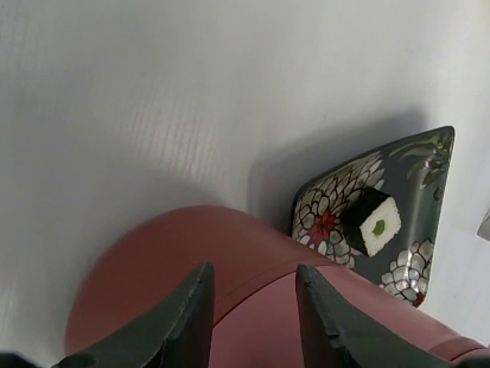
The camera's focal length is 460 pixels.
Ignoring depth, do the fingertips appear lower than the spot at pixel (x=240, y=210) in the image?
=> Yes
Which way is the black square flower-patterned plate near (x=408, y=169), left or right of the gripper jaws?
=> Right
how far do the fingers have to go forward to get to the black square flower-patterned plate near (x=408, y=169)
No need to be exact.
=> 0.20 m
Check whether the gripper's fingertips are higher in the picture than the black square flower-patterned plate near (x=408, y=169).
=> No
